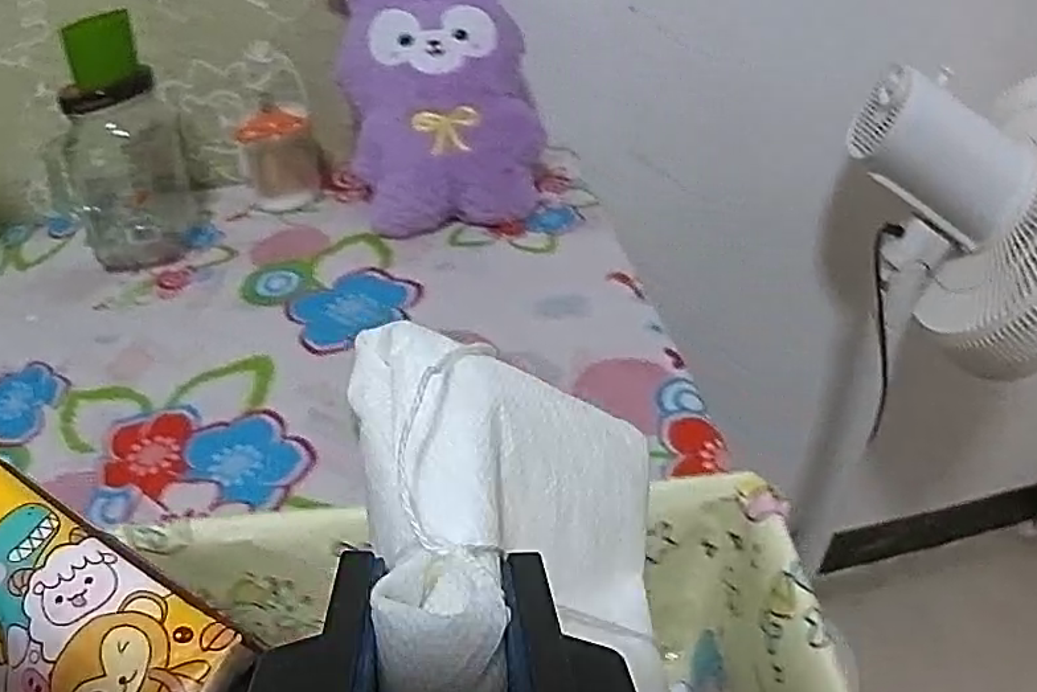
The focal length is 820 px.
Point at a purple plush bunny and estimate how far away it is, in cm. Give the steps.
Location: (431, 54)
Edge pixels: (353, 108), (524, 81)
Apparent size = √((524 - 353)² + (108 - 81)²) = 173 px
True size ≈ 12.6 cm
Distance from the camera = focal length · true size / apparent size = 820 · 12.6 / 173 = 59.7 cm
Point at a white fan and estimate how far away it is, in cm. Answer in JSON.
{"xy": [1020, 246], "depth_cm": 52.4}
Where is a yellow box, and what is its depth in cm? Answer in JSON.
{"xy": [64, 664], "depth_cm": 11.2}
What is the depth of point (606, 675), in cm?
9.2
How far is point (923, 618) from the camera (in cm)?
104.5
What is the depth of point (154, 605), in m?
0.12
